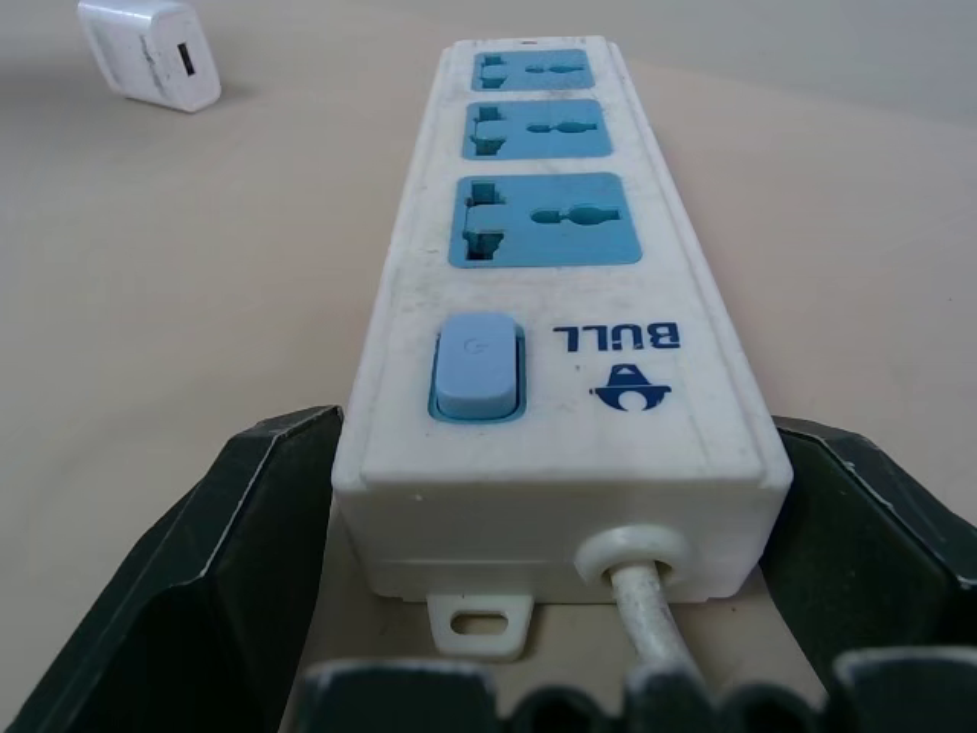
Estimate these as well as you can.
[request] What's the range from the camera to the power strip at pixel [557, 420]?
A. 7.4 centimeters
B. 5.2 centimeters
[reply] A
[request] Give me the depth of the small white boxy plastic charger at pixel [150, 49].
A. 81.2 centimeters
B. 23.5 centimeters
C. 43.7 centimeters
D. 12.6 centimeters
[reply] B
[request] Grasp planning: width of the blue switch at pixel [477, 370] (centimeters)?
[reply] 1.0 centimeters
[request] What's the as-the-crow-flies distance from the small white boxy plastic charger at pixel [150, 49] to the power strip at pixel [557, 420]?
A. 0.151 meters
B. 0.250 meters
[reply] B
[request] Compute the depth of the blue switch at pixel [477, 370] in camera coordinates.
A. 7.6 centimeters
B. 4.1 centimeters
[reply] A
